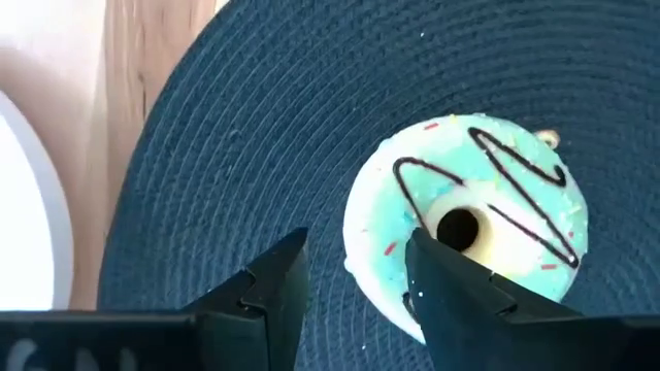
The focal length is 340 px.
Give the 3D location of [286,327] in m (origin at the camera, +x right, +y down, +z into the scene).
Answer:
(-0.010, 0.030, 0.073)

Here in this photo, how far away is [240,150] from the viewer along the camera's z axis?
0.134 m

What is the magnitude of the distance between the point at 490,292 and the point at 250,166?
98mm

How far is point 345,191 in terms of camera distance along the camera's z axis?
0.134 meters

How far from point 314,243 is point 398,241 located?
3.9 cm

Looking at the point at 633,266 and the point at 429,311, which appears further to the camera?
the point at 633,266

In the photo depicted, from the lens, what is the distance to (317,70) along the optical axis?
0.434 feet

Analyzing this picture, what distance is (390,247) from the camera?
0.360 ft

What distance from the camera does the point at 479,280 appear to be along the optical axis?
2.81 inches

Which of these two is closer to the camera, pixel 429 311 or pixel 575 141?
pixel 429 311

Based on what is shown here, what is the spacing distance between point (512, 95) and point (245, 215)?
0.117 meters

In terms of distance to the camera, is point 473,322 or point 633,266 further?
point 633,266

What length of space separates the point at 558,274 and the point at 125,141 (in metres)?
0.170

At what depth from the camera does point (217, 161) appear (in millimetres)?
134

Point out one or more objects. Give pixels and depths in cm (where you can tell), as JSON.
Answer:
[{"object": "round dark mat", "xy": [228, 134], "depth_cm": 13.3}, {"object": "larger donut", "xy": [485, 215]}]

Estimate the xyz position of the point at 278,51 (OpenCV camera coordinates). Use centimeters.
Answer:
(-2.1, -5.5, 13.2)

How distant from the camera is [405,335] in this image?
13.8 centimetres

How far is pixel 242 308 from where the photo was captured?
58 mm
